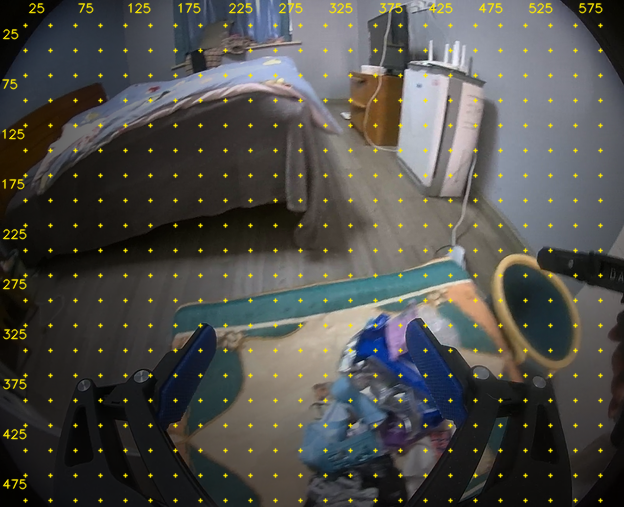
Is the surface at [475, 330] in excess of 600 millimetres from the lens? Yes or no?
no
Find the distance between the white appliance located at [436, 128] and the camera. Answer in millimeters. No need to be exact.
778 millimetres
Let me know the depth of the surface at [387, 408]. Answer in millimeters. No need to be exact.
215 millimetres
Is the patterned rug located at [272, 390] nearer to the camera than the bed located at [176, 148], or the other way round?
the patterned rug
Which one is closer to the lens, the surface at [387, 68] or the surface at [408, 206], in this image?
the surface at [408, 206]
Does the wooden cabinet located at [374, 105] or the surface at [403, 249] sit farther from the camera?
the wooden cabinet located at [374, 105]
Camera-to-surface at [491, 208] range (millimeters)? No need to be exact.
840 millimetres
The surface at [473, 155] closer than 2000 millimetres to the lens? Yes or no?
yes
